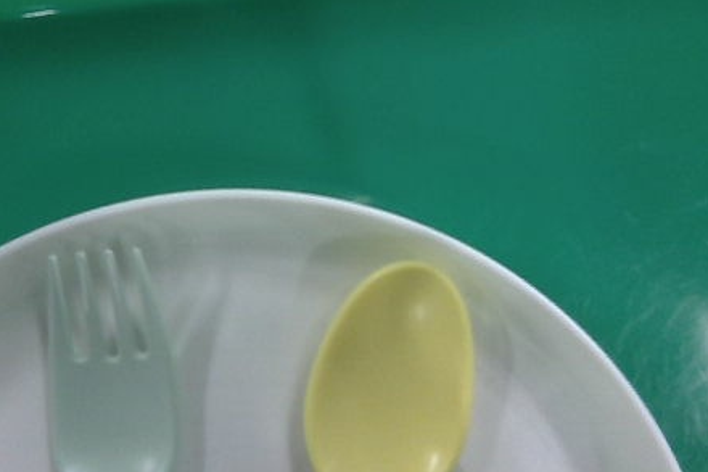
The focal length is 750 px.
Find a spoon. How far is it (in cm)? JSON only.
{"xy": [391, 389], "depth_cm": 15.0}
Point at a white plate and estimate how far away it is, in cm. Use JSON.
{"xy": [549, 395], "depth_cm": 15.3}
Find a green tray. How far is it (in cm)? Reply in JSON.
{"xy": [462, 76], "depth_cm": 16.3}
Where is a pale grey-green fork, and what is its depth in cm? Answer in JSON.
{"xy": [110, 395], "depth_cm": 15.1}
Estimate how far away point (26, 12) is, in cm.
15.7
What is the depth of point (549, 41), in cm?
16.3
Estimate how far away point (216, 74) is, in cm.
16.1
